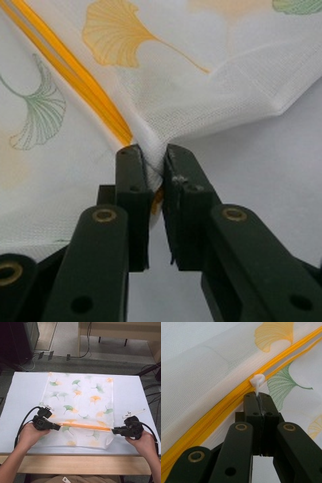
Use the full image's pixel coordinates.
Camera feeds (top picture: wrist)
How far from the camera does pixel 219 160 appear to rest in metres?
0.146

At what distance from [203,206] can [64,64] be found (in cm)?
12.4

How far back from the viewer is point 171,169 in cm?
9.1

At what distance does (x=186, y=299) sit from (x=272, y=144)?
0.269ft

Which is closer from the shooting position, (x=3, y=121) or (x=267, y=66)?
(x=267, y=66)

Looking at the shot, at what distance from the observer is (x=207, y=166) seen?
0.145m

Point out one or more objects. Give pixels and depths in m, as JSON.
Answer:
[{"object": "zipper", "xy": [72, 74], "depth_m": 0.158}]

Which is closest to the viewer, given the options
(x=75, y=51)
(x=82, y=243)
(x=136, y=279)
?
(x=82, y=243)

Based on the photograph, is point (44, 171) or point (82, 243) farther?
point (44, 171)

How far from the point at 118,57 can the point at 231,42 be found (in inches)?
2.41

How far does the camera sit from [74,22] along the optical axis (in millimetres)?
162

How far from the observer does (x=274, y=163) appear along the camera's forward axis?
5.55 inches

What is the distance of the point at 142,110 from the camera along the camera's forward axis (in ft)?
0.394

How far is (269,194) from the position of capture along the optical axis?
0.451ft

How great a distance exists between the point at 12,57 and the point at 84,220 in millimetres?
165

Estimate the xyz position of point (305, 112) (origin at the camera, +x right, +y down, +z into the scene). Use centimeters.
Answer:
(6.8, -2.3, 14.5)

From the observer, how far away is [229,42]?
160 millimetres

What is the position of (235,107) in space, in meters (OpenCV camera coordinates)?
(0.031, -0.022, 0.126)
